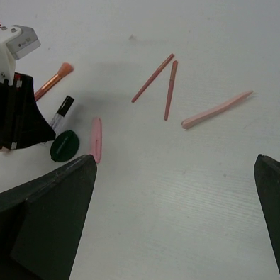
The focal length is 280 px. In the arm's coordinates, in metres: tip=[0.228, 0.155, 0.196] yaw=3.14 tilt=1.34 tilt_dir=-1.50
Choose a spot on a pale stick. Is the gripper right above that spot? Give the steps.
Pale stick: pixel (217, 109)
Where the gripper would land: (229, 216)
Error right in the image ≈ -0.004 m
Error up in the image ≈ 0.138 m
Image right, in the arm's axes = (cos(yaw), sin(yaw)) = (cos(3.14), sin(3.14)) = (-1.000, 0.002)
Image up, in the arm's axes = (-sin(yaw), cos(yaw)) = (-0.002, -1.000)
Move = error right × image right + error up × image up = -0.004 × (-1.000, 0.002) + 0.138 × (-0.002, -1.000) = (0.004, -0.138) m
Goal = tip + move = (0.228, 0.155) + (0.004, -0.138) = (0.232, 0.017) m
Distance to move = √(0.004² + (-0.138)²) = 0.138 m
Lined up (within 0.02 m)? 0.138 ≥ 0.02, so no
